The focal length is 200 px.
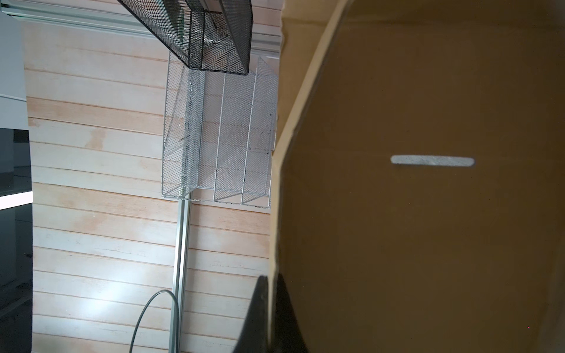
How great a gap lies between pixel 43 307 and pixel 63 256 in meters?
0.19

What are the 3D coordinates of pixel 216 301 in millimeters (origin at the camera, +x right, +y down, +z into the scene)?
(-172, 399, 657)

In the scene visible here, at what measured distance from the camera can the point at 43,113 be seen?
0.58 m

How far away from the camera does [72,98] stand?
57.2 centimetres

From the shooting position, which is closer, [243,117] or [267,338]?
[267,338]

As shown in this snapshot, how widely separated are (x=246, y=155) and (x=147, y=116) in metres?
0.31

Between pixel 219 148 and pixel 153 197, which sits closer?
pixel 219 148

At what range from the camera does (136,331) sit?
661 millimetres

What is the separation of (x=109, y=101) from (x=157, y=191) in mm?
278

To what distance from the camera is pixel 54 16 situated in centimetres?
52.5

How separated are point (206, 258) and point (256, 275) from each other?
17.2 centimetres

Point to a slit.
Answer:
(433, 161)

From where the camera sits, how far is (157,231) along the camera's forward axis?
2.054ft

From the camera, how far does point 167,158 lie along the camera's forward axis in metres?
0.48

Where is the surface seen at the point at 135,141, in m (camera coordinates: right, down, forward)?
(-0.396, -0.088, 0.591)

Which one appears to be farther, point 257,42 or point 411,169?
point 257,42

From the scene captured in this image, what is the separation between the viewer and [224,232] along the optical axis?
629mm

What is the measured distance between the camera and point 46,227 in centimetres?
62.2
